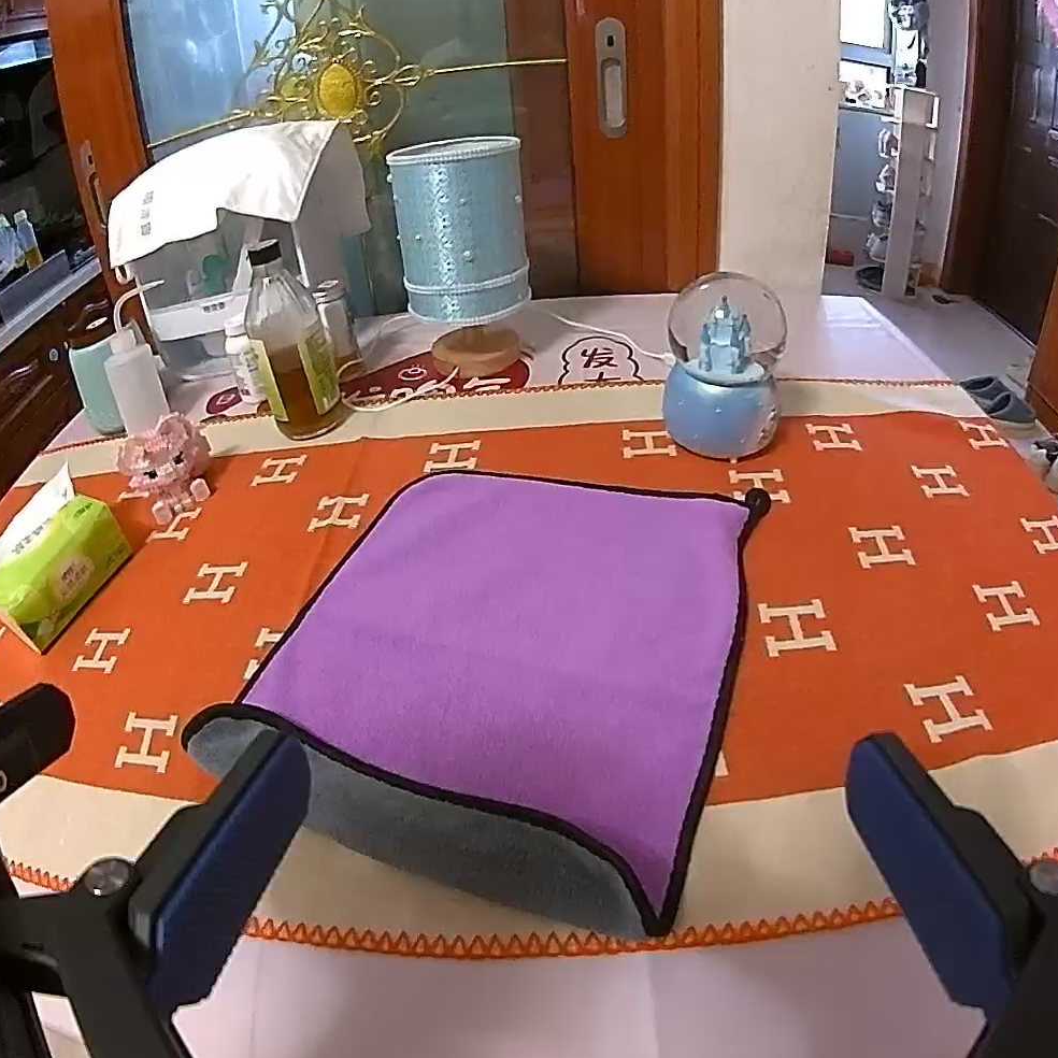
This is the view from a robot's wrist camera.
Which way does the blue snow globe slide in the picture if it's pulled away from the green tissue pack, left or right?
right
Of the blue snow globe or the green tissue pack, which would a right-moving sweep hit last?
the blue snow globe
